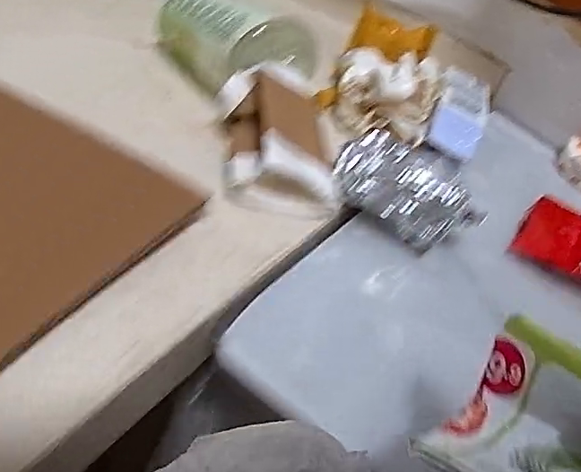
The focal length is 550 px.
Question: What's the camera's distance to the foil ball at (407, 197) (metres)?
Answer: 0.268 m

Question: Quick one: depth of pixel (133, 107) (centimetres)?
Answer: 31.8 cm

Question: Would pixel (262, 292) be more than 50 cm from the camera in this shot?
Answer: no

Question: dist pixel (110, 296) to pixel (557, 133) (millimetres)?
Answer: 417 mm

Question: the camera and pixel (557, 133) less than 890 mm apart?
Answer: yes

